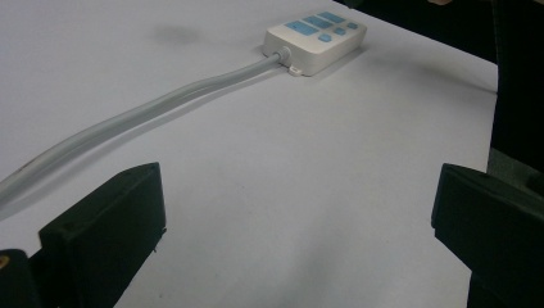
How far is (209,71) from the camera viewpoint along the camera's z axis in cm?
27.9

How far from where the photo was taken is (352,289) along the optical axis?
0.151 meters

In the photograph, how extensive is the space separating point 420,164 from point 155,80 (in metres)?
0.246

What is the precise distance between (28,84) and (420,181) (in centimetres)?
31.9

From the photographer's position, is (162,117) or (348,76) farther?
(348,76)

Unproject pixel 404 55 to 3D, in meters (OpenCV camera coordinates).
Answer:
(0.199, -0.148, 0.417)

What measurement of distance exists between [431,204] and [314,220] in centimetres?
9.7

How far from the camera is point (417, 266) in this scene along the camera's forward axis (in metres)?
0.170

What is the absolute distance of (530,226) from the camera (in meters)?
0.061

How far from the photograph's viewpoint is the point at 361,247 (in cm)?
17.1

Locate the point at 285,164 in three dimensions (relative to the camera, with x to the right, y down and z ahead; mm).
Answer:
(10, 8, 208)

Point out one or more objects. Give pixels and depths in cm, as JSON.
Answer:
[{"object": "strip", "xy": [314, 36], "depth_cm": 32.3}]

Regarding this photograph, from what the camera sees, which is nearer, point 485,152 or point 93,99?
point 93,99

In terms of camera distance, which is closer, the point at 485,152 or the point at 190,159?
the point at 190,159

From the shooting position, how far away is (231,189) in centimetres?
18.3

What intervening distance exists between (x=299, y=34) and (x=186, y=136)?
0.194 metres

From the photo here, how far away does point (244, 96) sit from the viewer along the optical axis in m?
0.258

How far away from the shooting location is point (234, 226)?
0.539ft
